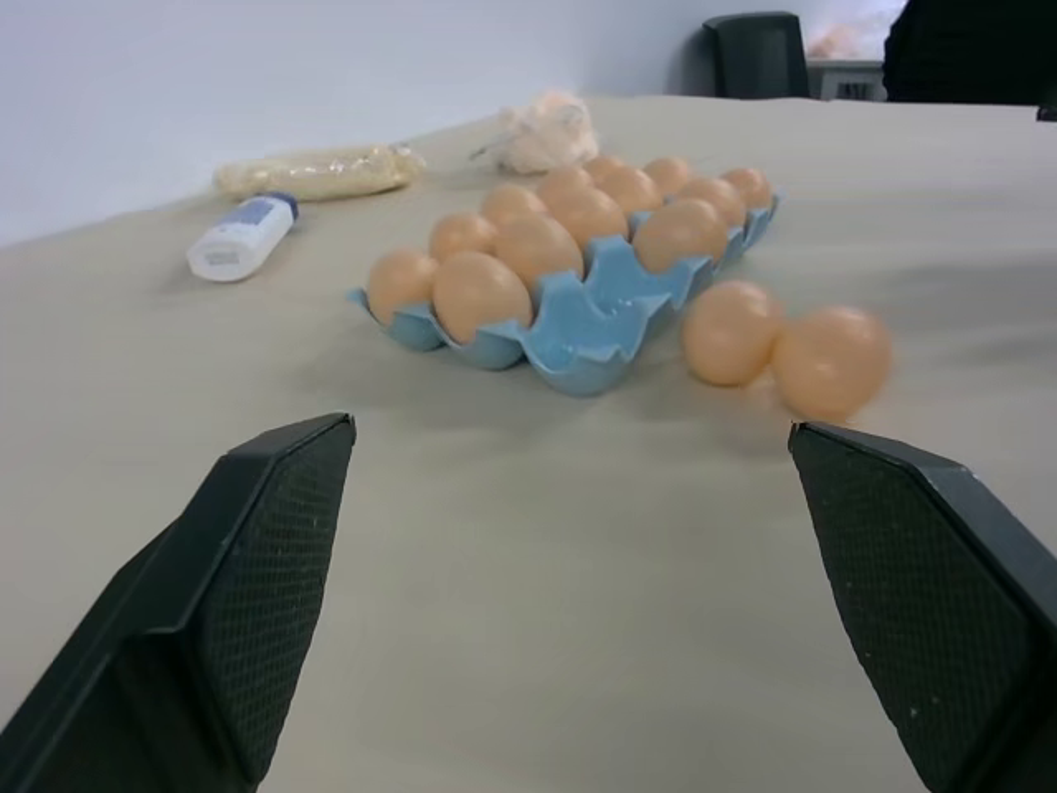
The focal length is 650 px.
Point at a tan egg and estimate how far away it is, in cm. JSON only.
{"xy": [479, 293], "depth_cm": 26.5}
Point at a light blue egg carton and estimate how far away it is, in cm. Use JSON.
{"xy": [588, 331], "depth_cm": 27.0}
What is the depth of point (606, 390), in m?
0.27
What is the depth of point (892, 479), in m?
0.07
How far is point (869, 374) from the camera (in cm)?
21.9
